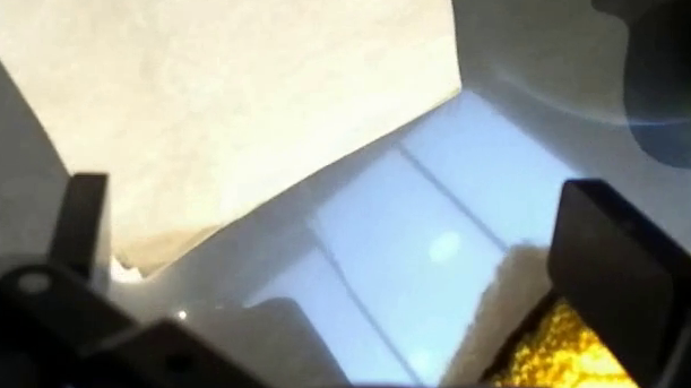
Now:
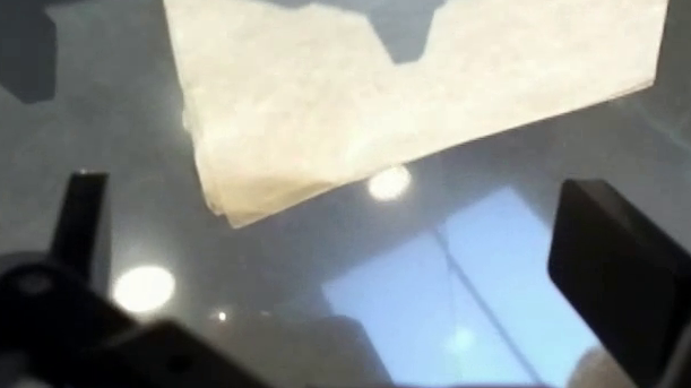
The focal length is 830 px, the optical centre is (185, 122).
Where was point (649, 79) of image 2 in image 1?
[457, 88]
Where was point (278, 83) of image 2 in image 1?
[153, 163]
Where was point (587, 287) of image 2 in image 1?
on the gripper
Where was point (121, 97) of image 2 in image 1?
[28, 205]
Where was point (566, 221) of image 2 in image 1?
on the gripper
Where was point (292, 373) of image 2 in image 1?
hidden
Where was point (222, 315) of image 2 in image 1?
hidden
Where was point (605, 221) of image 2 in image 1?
on the gripper
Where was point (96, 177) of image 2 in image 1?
on the gripper
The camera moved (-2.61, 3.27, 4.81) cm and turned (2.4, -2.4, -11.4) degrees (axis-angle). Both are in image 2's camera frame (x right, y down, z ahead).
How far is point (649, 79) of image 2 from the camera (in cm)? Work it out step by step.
Match in image 1: (457, 88)
Lens distortion: small
Without the rotation = (457, 88) rotated by (-2.4, 2.4, 11.4) degrees = (494, 181)
Shift in x = 494 - 649 = -155 px
Pixels from centre = 494 - 185 = 309 px
Depth = (focal length · move right - pixels from centre · move ahead) / shift = (830 · (-2.61) - 309 · 4.81) / (-155) = (-2166.3 - 1486.29) / (-155) = -3652.59 / (-155) = 23.6 cm
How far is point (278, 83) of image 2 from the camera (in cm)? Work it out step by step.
Match in image 1: (153, 163)
Lens distortion: small
Without the rotation = (153, 163) rotated by (-2.4, 2.4, 11.4) degrees = (177, 194)
Shift in y = 194 - 83 = 111 px
Pixels from centre = 194 - 122 = 72 px
Depth = (focal length · move down - pixels from centre · move ahead) / shift = (830 · 3.27 - 72 · 4.81) / 111 = (2714.1 - 346.32) / 111 = 2367.78 / 111 = 21.3 cm
